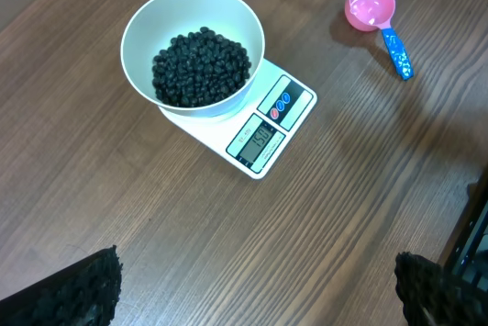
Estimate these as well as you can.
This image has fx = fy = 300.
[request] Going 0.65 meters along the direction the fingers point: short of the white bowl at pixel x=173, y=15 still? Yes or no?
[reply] no
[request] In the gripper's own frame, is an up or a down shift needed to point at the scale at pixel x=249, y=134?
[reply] down
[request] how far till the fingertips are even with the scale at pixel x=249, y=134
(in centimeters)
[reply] about 30.8 centimeters
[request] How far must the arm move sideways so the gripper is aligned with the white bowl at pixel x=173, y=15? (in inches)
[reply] left by 4.8 inches
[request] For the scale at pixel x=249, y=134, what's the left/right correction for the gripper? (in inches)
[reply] left by 0.9 inches
